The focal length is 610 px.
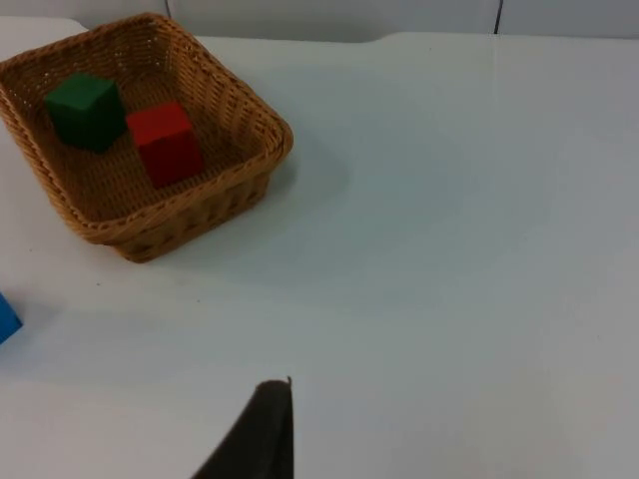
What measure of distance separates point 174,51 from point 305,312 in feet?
1.110

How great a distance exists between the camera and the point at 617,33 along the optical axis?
69.1cm

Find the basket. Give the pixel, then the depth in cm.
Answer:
(189, 215), 49.1 cm

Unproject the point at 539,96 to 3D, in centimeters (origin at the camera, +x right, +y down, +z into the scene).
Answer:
(22.9, -16.6, 63.5)

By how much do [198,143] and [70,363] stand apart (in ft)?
0.802

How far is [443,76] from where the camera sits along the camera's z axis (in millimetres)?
666

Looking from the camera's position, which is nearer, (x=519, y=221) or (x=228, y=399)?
(x=228, y=399)

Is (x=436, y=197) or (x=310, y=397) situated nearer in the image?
(x=310, y=397)

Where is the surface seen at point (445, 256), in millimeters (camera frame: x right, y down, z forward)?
(105, 0, 501)

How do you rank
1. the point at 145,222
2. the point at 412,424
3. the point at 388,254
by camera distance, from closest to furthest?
the point at 412,424 < the point at 145,222 < the point at 388,254

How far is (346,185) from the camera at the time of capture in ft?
1.846

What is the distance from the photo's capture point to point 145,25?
0.650 meters

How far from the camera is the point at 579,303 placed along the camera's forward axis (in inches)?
18.31

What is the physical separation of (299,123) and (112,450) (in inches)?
14.32

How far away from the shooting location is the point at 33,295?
0.495 metres

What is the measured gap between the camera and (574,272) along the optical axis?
0.484 m

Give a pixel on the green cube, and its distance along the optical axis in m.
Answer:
[84,110], 0.552 m

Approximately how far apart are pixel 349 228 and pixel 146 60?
317mm

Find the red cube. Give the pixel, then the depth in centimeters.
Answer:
(165, 142), 52.3 centimeters

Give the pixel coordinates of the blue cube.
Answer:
(7,319)

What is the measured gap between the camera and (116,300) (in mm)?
488
